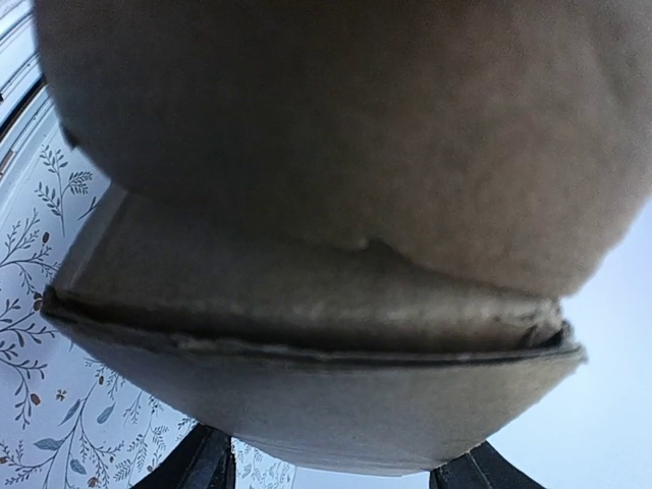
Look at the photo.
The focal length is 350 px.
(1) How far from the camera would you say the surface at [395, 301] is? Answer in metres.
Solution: I'd say 0.042 m.
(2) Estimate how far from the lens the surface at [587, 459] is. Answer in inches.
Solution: 19.0 in, roughly.
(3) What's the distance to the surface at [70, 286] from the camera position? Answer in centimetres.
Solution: Depth: 4.1 cm.
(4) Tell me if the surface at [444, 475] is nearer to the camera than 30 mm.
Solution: no
